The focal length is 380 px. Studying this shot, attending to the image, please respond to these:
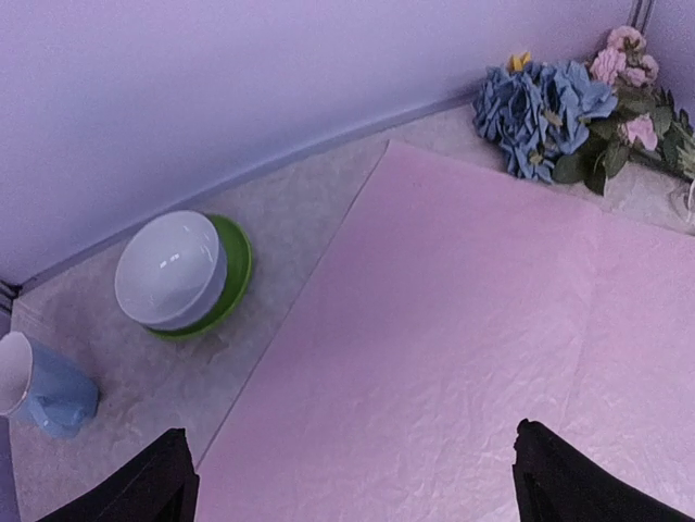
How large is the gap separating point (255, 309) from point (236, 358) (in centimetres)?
5.3

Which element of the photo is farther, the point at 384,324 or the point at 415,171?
the point at 415,171

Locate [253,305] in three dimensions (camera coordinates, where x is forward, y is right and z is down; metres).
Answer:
(0.372, -0.094, 0.043)

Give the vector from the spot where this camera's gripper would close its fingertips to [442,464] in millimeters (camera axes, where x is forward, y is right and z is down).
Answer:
(181, 75, 113)

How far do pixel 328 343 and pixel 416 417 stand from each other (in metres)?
0.103

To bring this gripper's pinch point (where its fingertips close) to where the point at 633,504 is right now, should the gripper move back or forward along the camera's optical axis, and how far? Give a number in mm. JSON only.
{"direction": "back", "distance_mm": 46}

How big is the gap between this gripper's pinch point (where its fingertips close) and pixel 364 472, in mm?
222

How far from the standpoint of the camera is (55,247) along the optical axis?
17.34 inches

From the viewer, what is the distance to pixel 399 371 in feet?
1.052

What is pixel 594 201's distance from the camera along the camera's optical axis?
14.98 inches

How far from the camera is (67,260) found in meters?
0.459

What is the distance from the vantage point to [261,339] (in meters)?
0.353

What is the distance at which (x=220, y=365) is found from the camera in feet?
1.130

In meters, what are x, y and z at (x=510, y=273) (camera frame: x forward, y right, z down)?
(0.352, 0.159, 0.011)

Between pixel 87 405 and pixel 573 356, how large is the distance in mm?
479

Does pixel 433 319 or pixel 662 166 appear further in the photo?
pixel 662 166

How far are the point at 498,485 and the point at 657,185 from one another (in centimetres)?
41.5

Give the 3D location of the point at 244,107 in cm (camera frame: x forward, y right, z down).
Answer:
(41.5, -12.1, -18.1)

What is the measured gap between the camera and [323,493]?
275 millimetres

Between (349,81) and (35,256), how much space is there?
50.9 cm

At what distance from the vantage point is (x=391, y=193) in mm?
421

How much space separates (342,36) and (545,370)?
1.330 ft

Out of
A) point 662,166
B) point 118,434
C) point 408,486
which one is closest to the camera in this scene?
point 408,486

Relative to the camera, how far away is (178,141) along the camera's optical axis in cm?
41.3

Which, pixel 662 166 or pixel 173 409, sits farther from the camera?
pixel 662 166

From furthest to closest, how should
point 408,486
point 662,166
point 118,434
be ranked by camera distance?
point 662,166, point 118,434, point 408,486

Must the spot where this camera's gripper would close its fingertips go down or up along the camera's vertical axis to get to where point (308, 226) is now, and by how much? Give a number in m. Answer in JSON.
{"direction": "up", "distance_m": 0.088}
